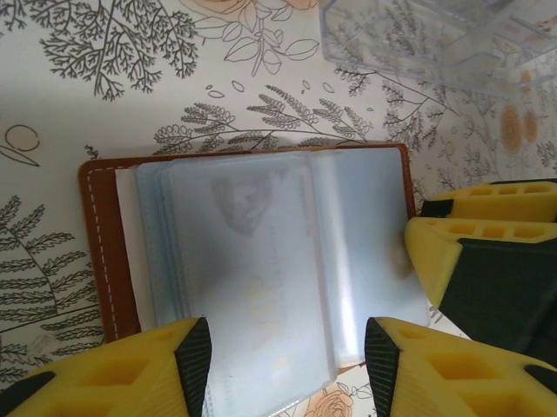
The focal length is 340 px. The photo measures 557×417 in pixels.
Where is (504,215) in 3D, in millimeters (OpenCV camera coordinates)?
(109, 3, 164)

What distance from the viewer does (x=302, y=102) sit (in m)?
0.148

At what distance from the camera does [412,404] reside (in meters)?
0.063

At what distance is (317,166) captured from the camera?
5.44 inches

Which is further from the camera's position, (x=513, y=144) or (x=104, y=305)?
(x=513, y=144)

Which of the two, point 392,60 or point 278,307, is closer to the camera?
point 278,307

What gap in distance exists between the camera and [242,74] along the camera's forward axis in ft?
0.431

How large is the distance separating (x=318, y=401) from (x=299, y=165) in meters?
0.107

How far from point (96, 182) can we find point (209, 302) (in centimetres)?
5.1

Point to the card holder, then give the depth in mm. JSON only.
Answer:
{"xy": [98, 243], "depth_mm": 102}

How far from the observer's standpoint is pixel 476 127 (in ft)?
0.781

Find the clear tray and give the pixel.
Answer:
[436,43]

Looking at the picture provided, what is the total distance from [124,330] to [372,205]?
0.369ft

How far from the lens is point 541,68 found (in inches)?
12.23

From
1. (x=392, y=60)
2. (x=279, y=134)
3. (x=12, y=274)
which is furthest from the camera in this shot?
(x=392, y=60)

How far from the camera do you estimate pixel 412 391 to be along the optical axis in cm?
6.3

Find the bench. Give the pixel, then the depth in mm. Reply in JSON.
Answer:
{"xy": [52, 104], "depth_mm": 96}

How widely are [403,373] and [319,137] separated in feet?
0.357

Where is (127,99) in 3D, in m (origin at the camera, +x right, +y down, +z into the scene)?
(-0.049, -0.035, 0.108)

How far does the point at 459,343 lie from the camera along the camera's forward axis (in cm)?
7.2
